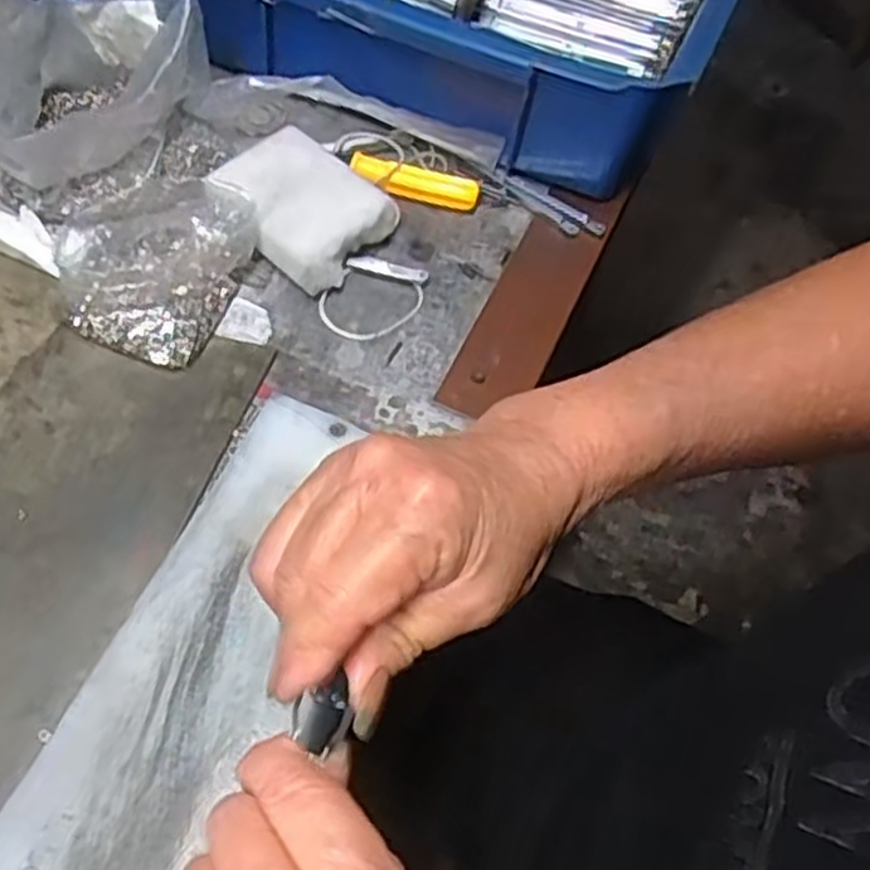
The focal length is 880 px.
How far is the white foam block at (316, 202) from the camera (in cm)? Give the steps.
Opposite edges: (220, 166), (342, 284)
Physical span: about 8.5 cm
Apparent span = sqrt((342 - 220)^2 + (284 - 166)^2) = 170 px
Distance from the camera = focal length * physical span / apparent span = 880 * 8.5 / 170 = 44.0 cm
